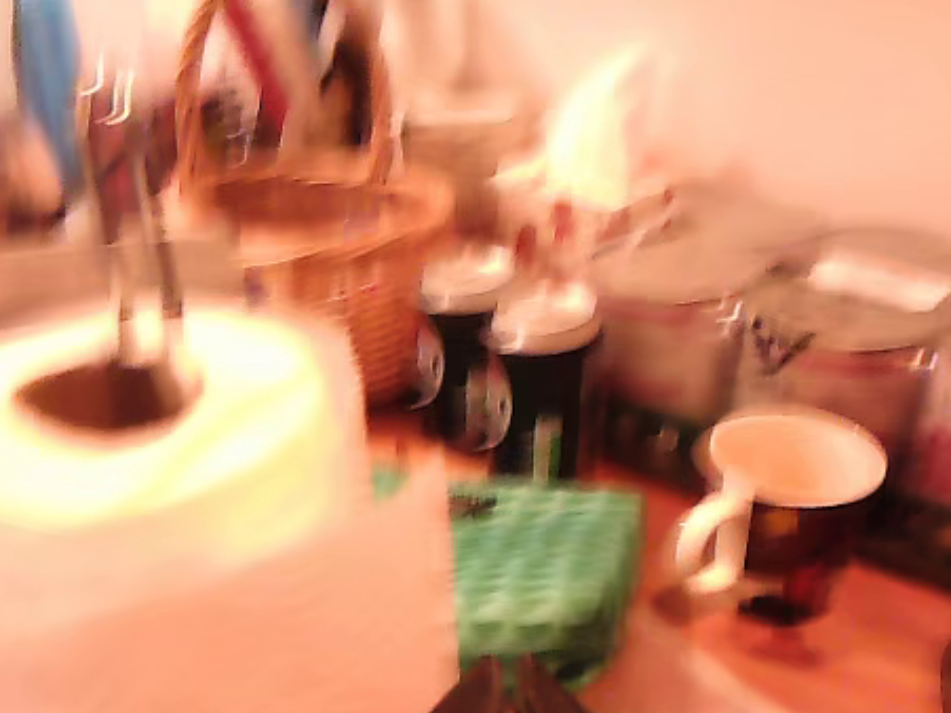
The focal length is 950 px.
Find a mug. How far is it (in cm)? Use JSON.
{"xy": [796, 471], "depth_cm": 48.1}
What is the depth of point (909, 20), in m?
0.578
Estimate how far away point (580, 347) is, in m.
0.506
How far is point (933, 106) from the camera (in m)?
0.591
